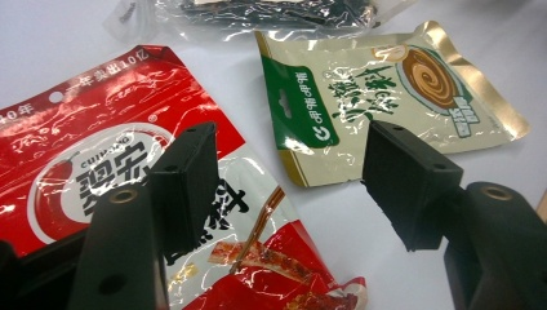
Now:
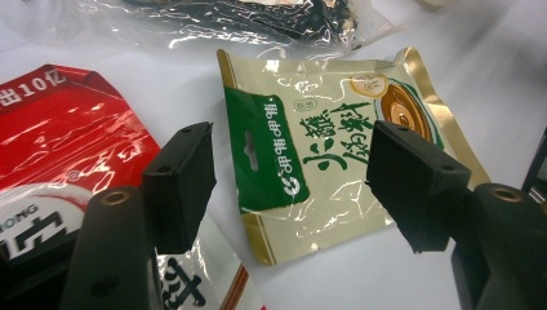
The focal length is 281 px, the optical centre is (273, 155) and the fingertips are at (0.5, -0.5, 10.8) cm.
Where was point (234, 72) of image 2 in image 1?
[269, 50]
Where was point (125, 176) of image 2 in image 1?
[190, 120]
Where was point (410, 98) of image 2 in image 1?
[432, 59]
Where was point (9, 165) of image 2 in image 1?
[112, 112]
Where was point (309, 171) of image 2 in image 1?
[338, 123]
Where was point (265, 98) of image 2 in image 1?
[296, 68]
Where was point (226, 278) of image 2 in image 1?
[265, 192]
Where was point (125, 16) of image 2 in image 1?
[187, 21]
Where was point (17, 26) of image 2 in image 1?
[118, 37]
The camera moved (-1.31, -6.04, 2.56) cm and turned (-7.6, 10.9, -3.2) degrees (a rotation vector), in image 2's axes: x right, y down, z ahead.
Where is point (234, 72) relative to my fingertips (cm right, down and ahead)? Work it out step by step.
Same point in image 1: (269, 50)
Lens distortion: small
Without the rotation = (269, 50) rotated by (7.6, -10.9, 3.2) degrees = (220, 1)
Shift in y = 1 - 72 = -71 px
Pixels from centre = 1 - 155 = -154 px
Depth = (focal length * move down - pixels from centre * move ahead) / shift = (281 * (-6.04) - (-154) * 2.56) / (-71) = (-1697.24 - (-394.24)) / (-71) = -1303 / (-71) = 18.4 cm
Right of the camera = (x - centre x) * depth / focal length = (234 - 273) * 18.4 / 281 = -2.6 cm
Down from the camera = (y - centre y) * depth / focal length = (72 - 155) * 18.4 / 281 = -5.4 cm
From the fingertips = (right, down, depth) - fingertips = (-2.6, -5.4, 18.4) - (0.5, -0.5, 10.8) = (-3.1, -4.9, 7.6) cm
Between the fingers? no
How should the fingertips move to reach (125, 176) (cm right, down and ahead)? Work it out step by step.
Same point in image 1: (190, 120)
Lens distortion: small
Without the rotation = (190, 120) rotated by (7.6, -10.9, 3.2) degrees = (128, 70)
Shift in y = 70 - 176 = -106 px
Pixels from centre = 70 - 155 = -85 px
Depth = (focal length * move down - pixels from centre * move ahead) / shift = (281 * (-6.04) - (-85) * 2.56) / (-106) = (-1697.24 - (-217.6)) / (-106) = -1479.64 / (-106) = 14.0 cm
Right of the camera = (x - centre x) * depth / focal length = (125 - 273) * 14.0 / 281 = -7.4 cm
Down from the camera = (y - centre y) * depth / focal length = (176 - 155) * 14.0 / 281 = 1.0 cm
From the fingertips = (right, down, depth) - fingertips = (-7.4, 1.0, 14.0) - (0.5, -0.5, 10.8) = (-7.9, 1.5, 3.2) cm
Between the fingers? no
